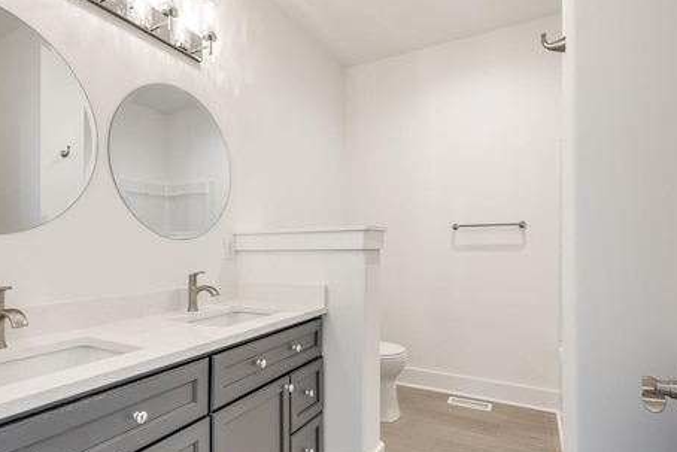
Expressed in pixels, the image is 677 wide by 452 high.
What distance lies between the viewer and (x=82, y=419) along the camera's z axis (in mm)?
819

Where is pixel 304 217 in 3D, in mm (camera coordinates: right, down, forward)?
(-274, -64, 2916)

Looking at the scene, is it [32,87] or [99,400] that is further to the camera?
[32,87]

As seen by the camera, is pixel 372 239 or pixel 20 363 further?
pixel 372 239

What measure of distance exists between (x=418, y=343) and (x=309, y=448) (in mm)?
1669

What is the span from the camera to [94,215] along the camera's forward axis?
1428 millimetres

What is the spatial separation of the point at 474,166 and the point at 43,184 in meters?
2.81

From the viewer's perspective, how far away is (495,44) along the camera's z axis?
3095mm

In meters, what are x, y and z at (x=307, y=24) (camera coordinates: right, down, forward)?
(-0.25, -1.50, 2.91)

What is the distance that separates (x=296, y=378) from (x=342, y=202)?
6.84ft

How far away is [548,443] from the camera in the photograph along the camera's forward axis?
2339 millimetres

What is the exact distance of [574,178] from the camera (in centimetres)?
110

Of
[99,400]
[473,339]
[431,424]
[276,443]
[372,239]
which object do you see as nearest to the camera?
[99,400]

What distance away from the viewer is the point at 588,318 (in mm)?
1065

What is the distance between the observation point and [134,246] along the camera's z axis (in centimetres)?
158

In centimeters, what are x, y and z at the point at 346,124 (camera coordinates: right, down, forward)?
(5, -93, 361)

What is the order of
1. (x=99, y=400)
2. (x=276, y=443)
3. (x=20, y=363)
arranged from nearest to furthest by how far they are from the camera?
(x=99, y=400) → (x=20, y=363) → (x=276, y=443)

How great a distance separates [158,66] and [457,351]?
2823mm

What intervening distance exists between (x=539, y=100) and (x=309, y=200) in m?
1.82

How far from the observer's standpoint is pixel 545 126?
2937mm

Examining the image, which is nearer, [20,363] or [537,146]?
[20,363]

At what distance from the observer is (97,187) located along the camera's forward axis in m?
1.45

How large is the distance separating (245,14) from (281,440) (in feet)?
7.74
